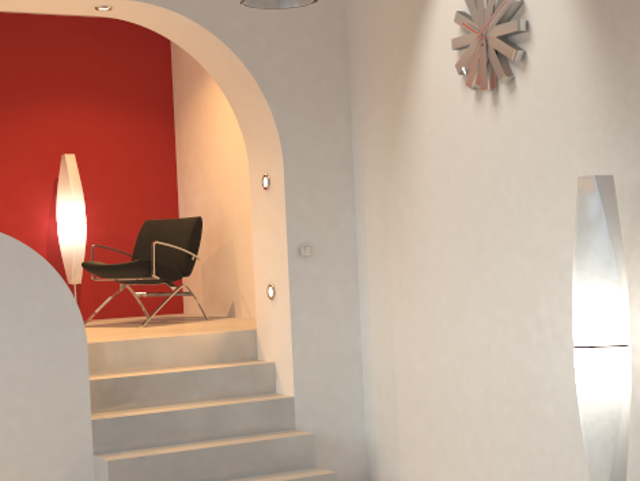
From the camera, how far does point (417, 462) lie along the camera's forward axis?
282 inches

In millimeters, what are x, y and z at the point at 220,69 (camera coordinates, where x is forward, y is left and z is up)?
(7630, 624, 1073)

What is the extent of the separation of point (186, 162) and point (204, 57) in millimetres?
2582

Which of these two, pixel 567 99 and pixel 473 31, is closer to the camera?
pixel 567 99

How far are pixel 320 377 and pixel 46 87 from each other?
3.80 metres

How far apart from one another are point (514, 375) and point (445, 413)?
2.35 feet

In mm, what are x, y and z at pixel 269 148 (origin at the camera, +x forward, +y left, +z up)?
(7605, 316, 576)

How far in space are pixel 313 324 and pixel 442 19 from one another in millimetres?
2050

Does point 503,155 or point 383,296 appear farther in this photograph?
point 383,296

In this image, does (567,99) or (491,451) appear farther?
(491,451)

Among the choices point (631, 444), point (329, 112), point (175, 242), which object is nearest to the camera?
point (631, 444)

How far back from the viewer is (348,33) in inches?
303

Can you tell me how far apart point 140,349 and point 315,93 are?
1946 mm

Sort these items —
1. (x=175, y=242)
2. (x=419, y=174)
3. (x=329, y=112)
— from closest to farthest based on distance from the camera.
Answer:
(x=419, y=174), (x=329, y=112), (x=175, y=242)

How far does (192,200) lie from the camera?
10071 millimetres

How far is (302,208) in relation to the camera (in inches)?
296

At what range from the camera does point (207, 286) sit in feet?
32.4

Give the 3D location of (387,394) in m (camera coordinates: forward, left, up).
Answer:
(7.44, -0.42, -0.96)

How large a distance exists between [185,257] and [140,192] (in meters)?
1.30

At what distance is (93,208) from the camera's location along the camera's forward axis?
9.99 m

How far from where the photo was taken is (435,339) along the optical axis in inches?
274

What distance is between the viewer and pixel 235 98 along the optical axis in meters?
7.74

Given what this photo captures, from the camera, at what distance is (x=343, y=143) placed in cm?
767
